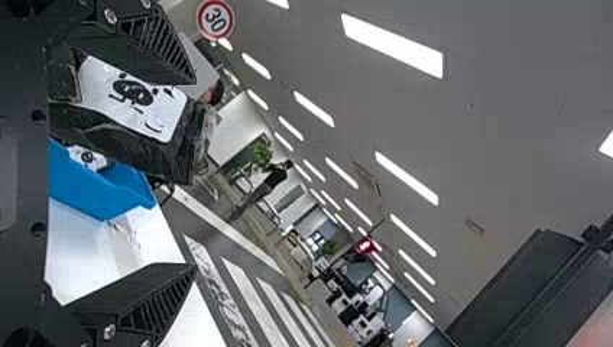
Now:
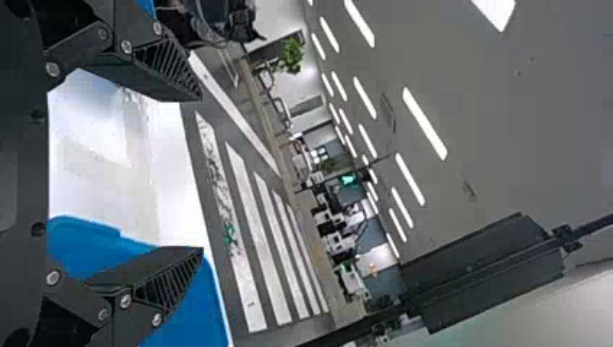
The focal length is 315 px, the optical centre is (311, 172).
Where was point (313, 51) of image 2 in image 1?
[280, 147]
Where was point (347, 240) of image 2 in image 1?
[375, 321]
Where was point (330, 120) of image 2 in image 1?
[316, 204]
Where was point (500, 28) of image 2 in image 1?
[439, 75]
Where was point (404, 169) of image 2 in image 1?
[403, 227]
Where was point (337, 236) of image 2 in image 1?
[362, 320]
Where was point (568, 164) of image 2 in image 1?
[554, 169]
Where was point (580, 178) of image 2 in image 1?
[572, 179]
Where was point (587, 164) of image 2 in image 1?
[571, 164]
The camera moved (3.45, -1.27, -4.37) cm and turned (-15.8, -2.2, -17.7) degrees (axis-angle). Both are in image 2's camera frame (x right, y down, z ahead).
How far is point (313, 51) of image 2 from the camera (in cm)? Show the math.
Same point in image 1: (280, 147)
Lens distortion: small
With the camera's turn undone = (280, 147) rotated by (15.8, 2.2, 17.7) degrees = (314, 50)
Shift in x = 314 − 313 = 1 px, too small to triangulate
Depth ≈ 860.2 cm
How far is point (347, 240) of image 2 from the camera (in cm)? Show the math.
Same point in image 1: (375, 321)
Lens distortion: small
With the camera's turn undone = (375, 321) rotated by (15.8, 2.2, 17.7) degrees = (349, 239)
Shift in x = 349 − 347 = 2 px, too small to triangulate
Depth ≈ 996.7 cm
